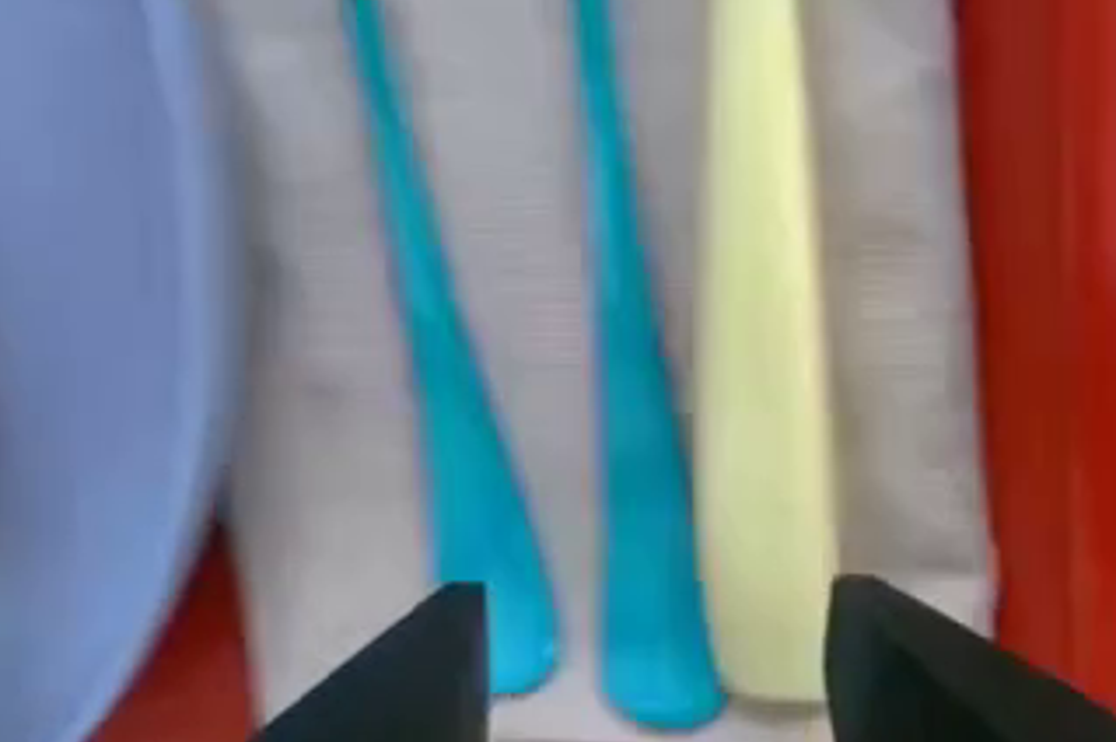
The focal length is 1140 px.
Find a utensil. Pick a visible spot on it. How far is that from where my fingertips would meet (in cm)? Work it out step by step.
Where the fingertips would meet: at (657, 626), depth ≈ 10.9 cm
Utensil: at (760, 327), depth ≈ 15.7 cm
Ahead = object depth - fingertip depth = 15.7 - 10.9 = 4.8 cm
Right of the fingertips ≈ 1.9 cm
Down from the fingertips ≈ -3.3 cm
Straight-line distance = √(ahead² + right² + down²) = √(4.8² + 1.9² + (-3.3)²) = 6.1 cm
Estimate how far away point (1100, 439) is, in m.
0.138
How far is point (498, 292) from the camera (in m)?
0.173
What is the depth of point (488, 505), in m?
0.181
